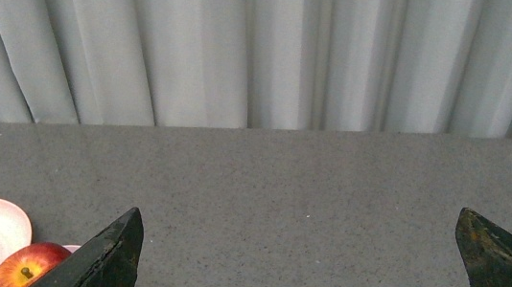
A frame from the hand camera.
1. you're the gripper. is the apple less than 17 cm from your fingertips? (yes/no)
No
